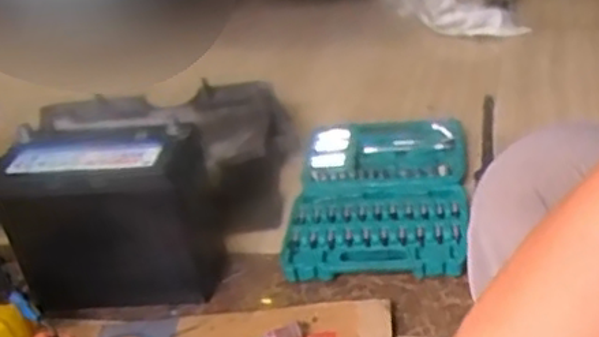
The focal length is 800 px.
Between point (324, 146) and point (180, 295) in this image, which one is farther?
point (324, 146)

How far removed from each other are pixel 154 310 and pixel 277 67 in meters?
0.723

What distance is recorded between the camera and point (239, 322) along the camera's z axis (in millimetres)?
972

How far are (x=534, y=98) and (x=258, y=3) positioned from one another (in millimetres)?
707

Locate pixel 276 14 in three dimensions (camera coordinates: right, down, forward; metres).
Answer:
(-0.050, -0.352, 1.866)

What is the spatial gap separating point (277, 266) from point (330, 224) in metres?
0.104

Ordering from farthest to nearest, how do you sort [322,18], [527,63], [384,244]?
[322,18]
[527,63]
[384,244]

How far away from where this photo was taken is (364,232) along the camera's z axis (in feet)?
3.631

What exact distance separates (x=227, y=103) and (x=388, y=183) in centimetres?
35.1

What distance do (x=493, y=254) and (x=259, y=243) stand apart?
0.780 meters

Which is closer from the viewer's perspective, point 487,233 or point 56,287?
point 487,233

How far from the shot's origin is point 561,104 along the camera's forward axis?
1486 mm

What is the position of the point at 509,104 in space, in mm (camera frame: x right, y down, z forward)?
(410, -126, 1534)

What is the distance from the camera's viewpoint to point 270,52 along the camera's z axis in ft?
5.476

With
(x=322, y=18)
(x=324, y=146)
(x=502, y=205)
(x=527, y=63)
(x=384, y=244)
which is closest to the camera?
(x=502, y=205)

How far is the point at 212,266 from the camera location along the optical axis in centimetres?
116.6

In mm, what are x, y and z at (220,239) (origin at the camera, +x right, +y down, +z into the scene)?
(-113, 103, 1173)

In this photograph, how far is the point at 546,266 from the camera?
35.0 cm

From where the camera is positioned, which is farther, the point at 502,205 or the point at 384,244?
the point at 384,244

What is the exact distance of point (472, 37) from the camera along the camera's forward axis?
183.9 centimetres

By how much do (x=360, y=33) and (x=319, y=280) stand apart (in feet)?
3.000

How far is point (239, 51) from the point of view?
1602 millimetres

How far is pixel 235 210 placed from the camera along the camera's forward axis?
121.7 cm
